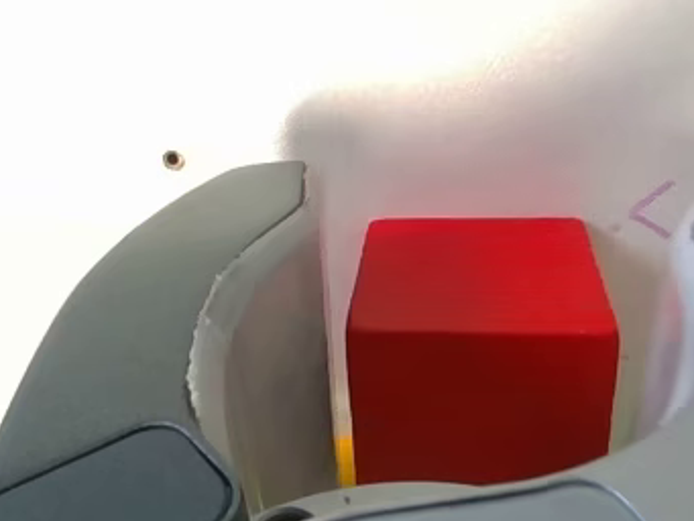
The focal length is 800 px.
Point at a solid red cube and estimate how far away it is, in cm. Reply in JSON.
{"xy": [479, 324], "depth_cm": 11.9}
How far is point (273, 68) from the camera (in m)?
0.145
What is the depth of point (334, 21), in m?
0.139
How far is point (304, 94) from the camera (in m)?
0.146
